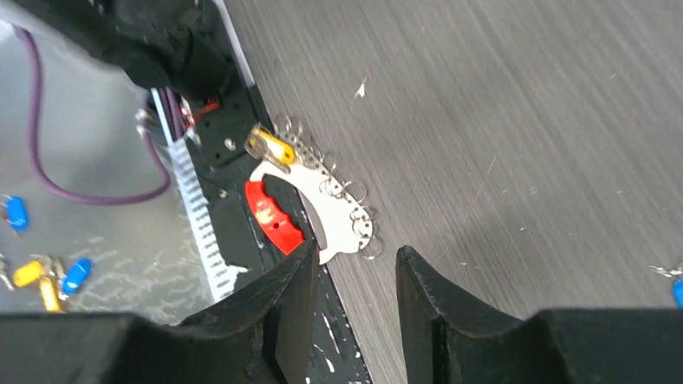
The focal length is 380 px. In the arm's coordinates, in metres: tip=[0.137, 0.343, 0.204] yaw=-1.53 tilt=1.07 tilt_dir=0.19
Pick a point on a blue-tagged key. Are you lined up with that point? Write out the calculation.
Blue-tagged key: at (77, 274)
Spot straight below the gripper: (419, 264)
Error right in the picture: about -0.402 m
Error up in the picture: about -0.008 m
Picture right, in the arm's axes = (cos(yaw), sin(yaw)) = (cos(-1.53), sin(-1.53)) = (0.041, -0.999)
Picture up, in the arm's axes = (-sin(yaw), cos(yaw)) = (0.999, 0.041)
Move = error right * picture right + error up * picture up = -0.402 * (0.041, -0.999) + (-0.008) * (0.999, 0.041) = (-0.024, 0.401) m
Goal = tip + move = (0.137, 0.343) + (-0.024, 0.401) = (0.113, 0.744) m
Distance to move = sqrt((-0.024)^2 + 0.401^2) = 0.402 m
Lined up (within 0.02 m)? 0.402 >= 0.02, so no
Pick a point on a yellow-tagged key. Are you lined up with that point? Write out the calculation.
Yellow-tagged key: at (282, 150)
Spot straight below the gripper: (419, 264)
Error right in the picture: about -0.133 m
Error up in the picture: about 0.115 m
Picture right, in the arm's axes = (cos(yaw), sin(yaw)) = (cos(-1.53), sin(-1.53)) = (0.041, -0.999)
Picture up, in the arm's axes = (-sin(yaw), cos(yaw)) = (0.999, 0.041)
Move = error right * picture right + error up * picture up = -0.133 * (0.041, -0.999) + 0.115 * (0.999, 0.041) = (0.109, 0.138) m
Goal = tip + move = (0.137, 0.343) + (0.109, 0.138) = (0.246, 0.481) m
Distance to move = sqrt(0.109^2 + 0.138^2) = 0.176 m
Lined up (within 0.02 m)? 0.176 >= 0.02, so no
